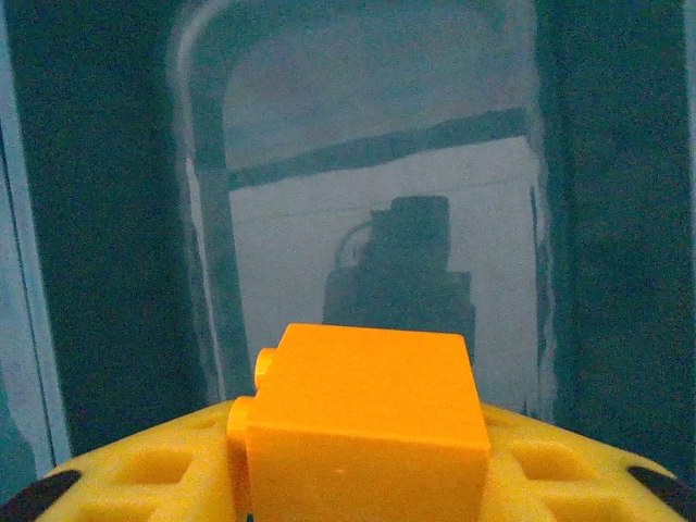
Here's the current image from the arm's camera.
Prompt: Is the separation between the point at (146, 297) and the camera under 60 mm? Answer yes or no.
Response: no

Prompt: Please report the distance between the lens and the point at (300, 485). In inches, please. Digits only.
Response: 2.7

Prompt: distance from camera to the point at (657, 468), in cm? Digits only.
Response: 6.2

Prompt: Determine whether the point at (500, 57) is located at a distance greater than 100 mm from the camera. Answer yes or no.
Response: yes

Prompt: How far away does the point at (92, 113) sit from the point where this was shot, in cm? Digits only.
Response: 13.1

